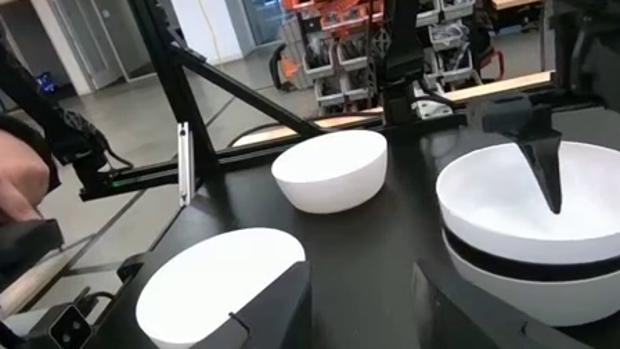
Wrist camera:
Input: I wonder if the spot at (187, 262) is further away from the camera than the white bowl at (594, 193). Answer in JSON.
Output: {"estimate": true}
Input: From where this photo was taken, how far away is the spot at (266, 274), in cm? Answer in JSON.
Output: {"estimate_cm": 45}
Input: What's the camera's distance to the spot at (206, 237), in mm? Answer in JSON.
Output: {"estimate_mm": 618}
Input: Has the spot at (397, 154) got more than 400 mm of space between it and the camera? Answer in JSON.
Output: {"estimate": true}
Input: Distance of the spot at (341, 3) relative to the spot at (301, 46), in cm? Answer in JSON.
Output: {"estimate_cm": 31}
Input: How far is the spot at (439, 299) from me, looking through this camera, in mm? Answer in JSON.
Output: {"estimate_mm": 84}
